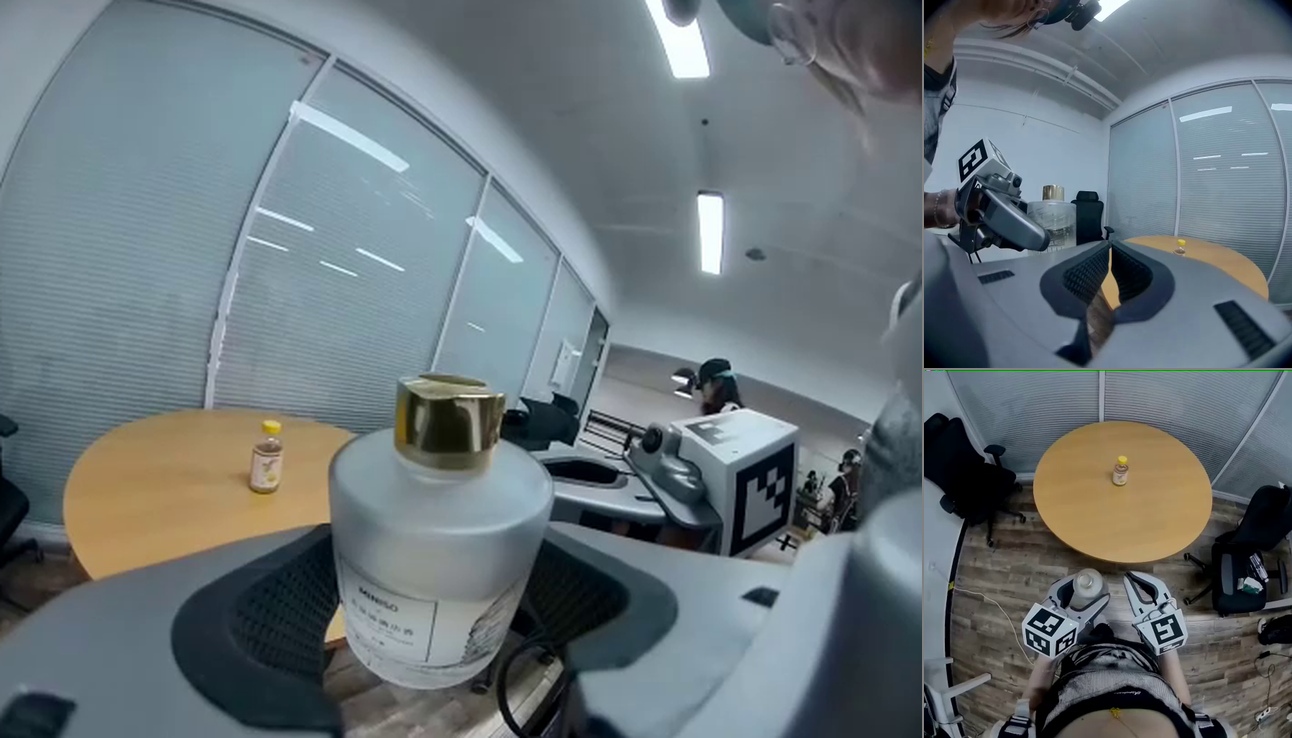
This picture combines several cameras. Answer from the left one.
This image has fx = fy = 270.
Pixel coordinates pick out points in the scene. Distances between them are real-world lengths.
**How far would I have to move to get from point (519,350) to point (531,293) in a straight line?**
47 cm

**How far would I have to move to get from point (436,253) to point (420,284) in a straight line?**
19 cm

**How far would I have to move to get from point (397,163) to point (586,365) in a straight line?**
338 cm

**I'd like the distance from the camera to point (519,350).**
220 cm

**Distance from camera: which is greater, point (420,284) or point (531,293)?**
point (531,293)

